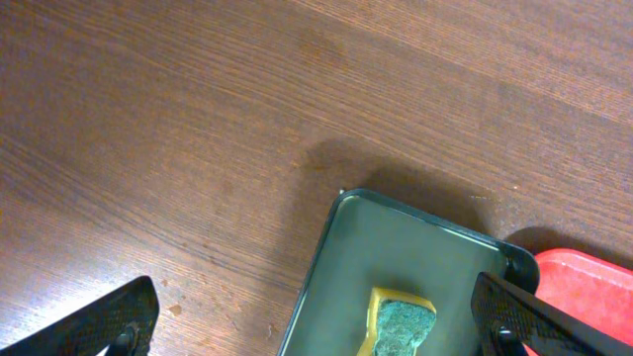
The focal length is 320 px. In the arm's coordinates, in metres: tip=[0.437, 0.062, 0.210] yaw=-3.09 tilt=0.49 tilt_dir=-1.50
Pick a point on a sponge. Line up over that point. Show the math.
Sponge: at (401, 312)
Where the gripper would land: (319, 221)
Error right in the image ≈ 0.072 m
Error up in the image ≈ -0.077 m
Image right, in the arm's axes = (cos(yaw), sin(yaw)) = (cos(-3.09), sin(-3.09)) = (-0.999, -0.052)
Image up, in the arm's axes = (-sin(yaw), cos(yaw)) = (0.052, -0.999)
Move = error right × image right + error up × image up = 0.072 × (-0.999, -0.052) + (-0.077) × (0.052, -0.999) = (-0.076, 0.073) m
Goal = tip + move = (0.437, 0.062) + (-0.076, 0.073) = (0.361, 0.135) m
Length of the move = √((-0.076)² + 0.073²) = 0.105 m
Lined up to begin with (within 0.02 m)? 0.105 ≥ 0.02, so no
